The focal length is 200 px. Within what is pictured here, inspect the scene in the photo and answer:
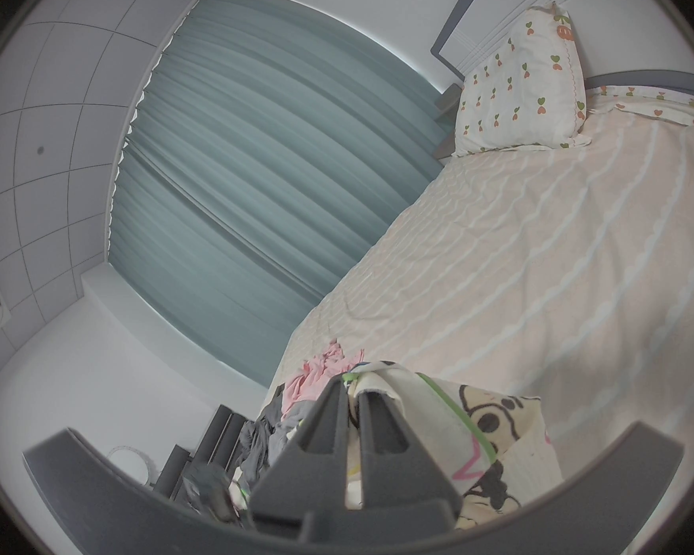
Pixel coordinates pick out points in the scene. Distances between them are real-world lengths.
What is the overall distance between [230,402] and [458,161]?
2.929m

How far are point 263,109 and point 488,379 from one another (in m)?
1.690

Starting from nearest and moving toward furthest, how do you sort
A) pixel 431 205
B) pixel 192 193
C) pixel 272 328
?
pixel 431 205, pixel 192 193, pixel 272 328

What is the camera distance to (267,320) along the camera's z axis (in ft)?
6.114

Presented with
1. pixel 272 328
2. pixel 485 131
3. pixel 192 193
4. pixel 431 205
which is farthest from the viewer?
pixel 272 328

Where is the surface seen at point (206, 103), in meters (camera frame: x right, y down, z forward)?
(-1.047, -1.271, 1.019)

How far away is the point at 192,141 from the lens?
1.149 meters

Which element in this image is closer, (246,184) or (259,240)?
(246,184)

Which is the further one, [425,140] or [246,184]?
[246,184]

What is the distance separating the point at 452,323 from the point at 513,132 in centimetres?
55.8

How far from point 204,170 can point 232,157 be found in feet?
0.901

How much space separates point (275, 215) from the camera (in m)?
1.404

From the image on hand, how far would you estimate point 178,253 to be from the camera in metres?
1.598

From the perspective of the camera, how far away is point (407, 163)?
3.934 ft

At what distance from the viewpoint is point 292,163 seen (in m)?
1.232

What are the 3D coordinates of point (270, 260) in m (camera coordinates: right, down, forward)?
(-0.602, -0.129, 1.552)

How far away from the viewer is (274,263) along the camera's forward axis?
156.1 cm

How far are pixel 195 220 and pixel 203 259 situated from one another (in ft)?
1.178

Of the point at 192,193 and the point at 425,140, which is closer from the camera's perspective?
the point at 425,140

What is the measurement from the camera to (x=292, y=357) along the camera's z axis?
113.0 cm

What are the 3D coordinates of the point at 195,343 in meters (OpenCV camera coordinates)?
(-1.850, 0.817, 2.100)

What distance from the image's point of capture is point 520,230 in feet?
1.015

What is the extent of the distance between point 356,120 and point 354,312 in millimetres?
1168
